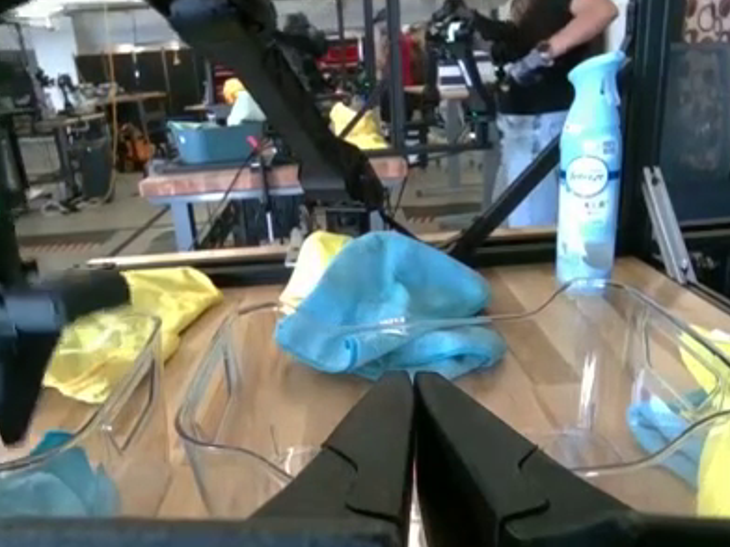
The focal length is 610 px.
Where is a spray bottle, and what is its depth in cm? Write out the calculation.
Location: (591, 136)
Edge pixels: (586, 277), (595, 57)
Span in the image = sqrt((595 - 586)^2 + (277 - 57)^2) = 220 px
Physical span: about 22.0 cm
Depth = focal length * physical span / span in the image = 610 * 22.0 / 220 = 61.0 cm
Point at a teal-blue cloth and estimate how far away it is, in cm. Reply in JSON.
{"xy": [392, 280], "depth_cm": 57.3}
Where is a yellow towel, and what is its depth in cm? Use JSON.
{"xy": [174, 293], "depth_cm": 68.4}
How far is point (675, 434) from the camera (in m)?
0.372
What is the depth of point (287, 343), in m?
0.518
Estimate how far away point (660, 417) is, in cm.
38.4
